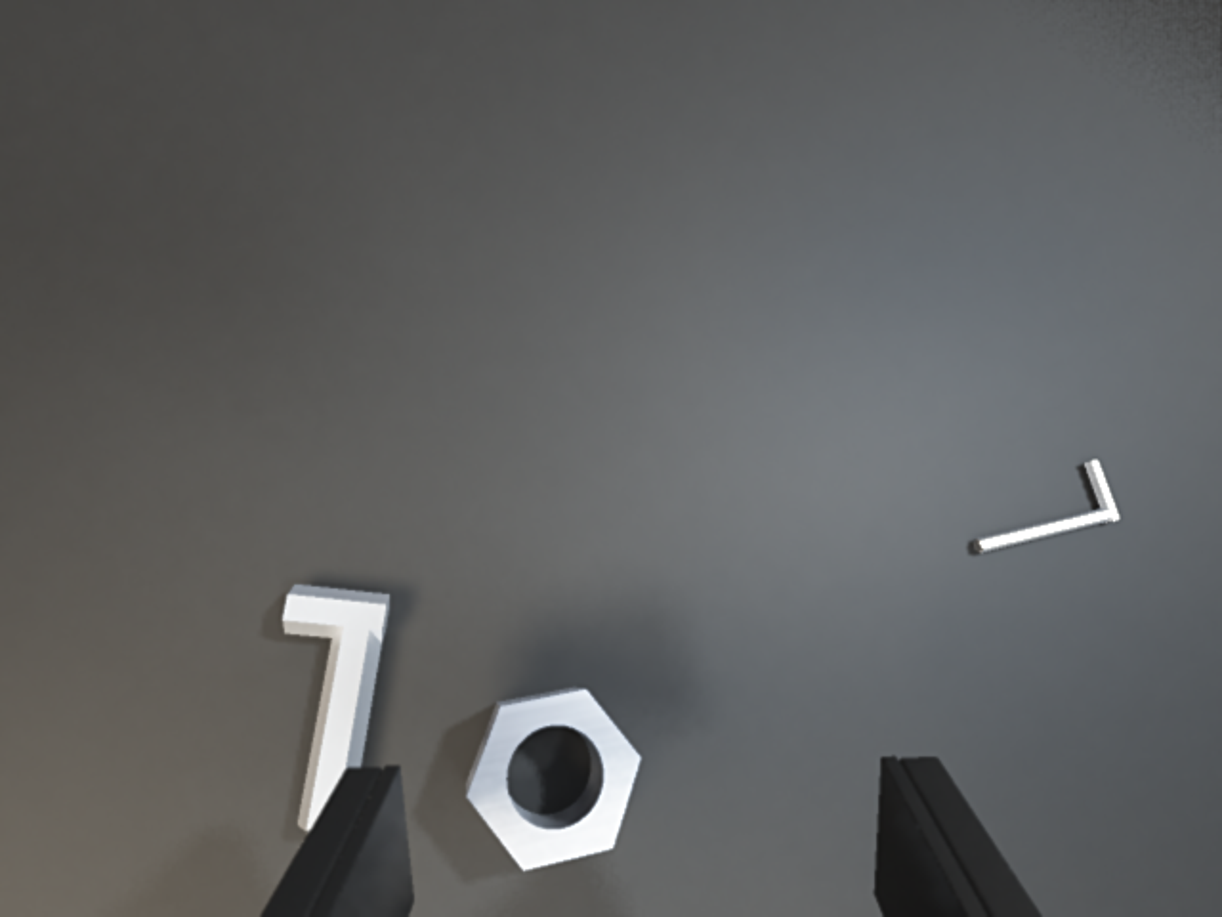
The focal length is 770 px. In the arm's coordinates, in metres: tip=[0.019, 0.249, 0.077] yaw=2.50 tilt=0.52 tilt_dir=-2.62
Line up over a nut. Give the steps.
Nut: pixel (568, 824)
Where the gripper would land: (602, 793)
Offset right in the picture ≈ -0.006 m
Offset up in the picture ≈ -0.004 m
Picture right, in the arm's axes = (cos(yaw), sin(yaw)) = (cos(2.50), sin(2.50)) = (-0.801, 0.598)
Picture up, in the arm's axes = (-sin(yaw), cos(yaw)) = (-0.598, -0.801)
Move = offset right × picture right + offset up × picture up = -0.006 × (-0.801, 0.598) + (-0.004) × (-0.598, -0.801) = (0.007, 0.000) m
Target = tip + move = (0.019, 0.249) + (0.007, 0.000) = (0.026, 0.249) m
Distance to move = √(0.007² + 0.000²) = 0.007 m
Lined up before the move (within 0.02 m)? 0.007 < 0.02, so yes
